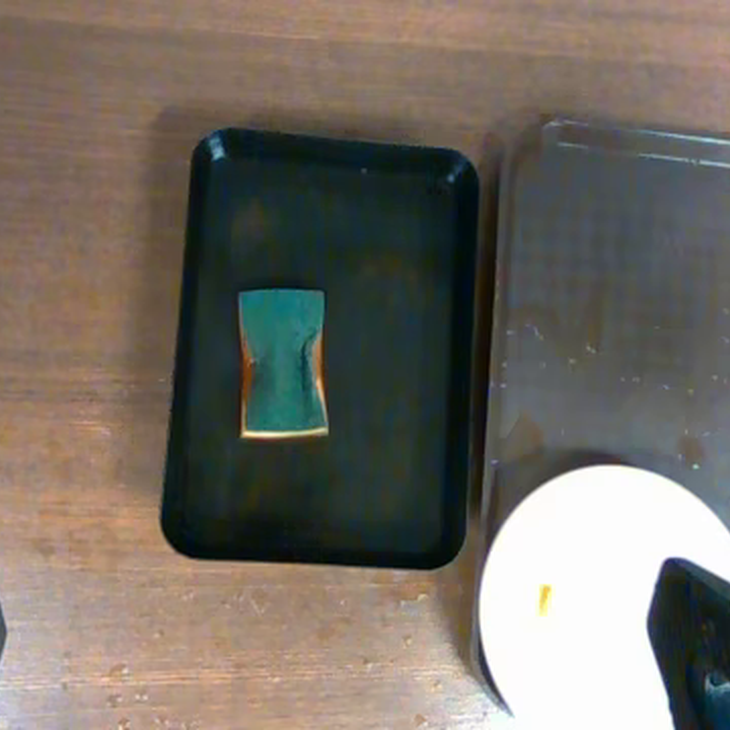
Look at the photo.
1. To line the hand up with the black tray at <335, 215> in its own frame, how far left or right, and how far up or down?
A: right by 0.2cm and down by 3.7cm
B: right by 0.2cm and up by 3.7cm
A
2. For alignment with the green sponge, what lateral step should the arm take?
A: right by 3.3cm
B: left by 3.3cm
B
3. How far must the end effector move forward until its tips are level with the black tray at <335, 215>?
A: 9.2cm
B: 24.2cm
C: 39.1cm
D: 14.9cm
C
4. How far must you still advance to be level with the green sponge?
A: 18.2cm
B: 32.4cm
B
